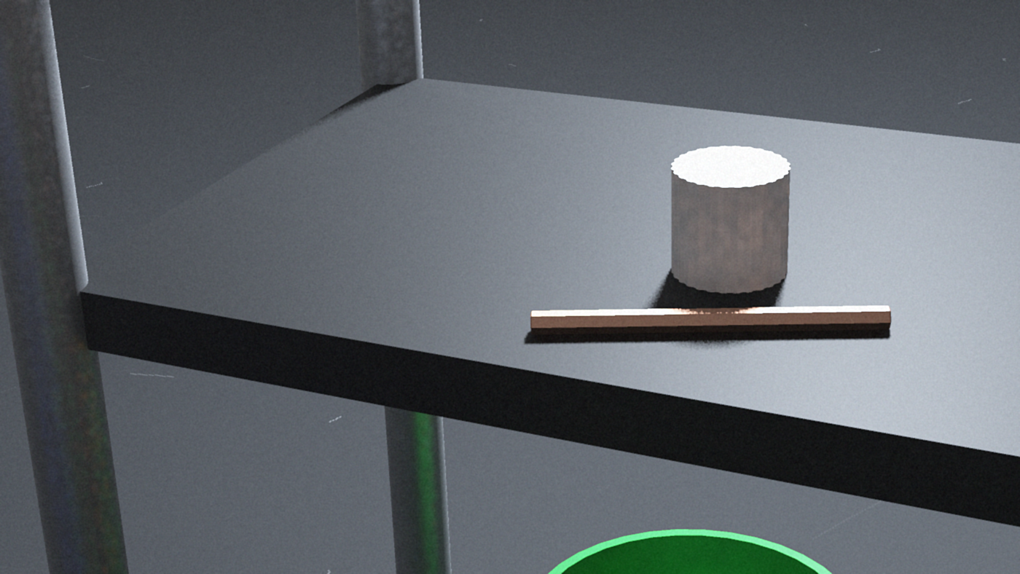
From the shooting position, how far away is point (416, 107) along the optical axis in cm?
53.8

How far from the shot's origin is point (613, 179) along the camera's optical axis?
0.48 meters

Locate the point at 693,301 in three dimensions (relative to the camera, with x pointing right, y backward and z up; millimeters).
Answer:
(40, -408, -3)

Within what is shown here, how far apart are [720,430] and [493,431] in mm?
456

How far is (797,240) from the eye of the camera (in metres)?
0.44

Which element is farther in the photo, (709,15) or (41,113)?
(709,15)

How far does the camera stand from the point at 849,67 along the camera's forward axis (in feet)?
4.20

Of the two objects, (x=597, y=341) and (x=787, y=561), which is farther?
(x=787, y=561)

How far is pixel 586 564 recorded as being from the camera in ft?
1.78

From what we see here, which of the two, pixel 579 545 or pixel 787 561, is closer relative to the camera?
pixel 787 561

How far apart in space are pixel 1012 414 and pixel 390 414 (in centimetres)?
28.6

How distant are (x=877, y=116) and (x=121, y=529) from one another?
81.8cm

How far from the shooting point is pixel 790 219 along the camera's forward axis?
44.9cm

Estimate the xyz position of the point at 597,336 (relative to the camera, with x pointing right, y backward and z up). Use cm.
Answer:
(1.8, -39.4, -1.0)

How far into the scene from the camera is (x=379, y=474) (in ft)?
2.58

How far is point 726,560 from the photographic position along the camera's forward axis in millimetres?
550

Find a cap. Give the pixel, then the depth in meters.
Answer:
[730, 218], 0.404 meters

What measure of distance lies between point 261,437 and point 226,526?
0.245ft
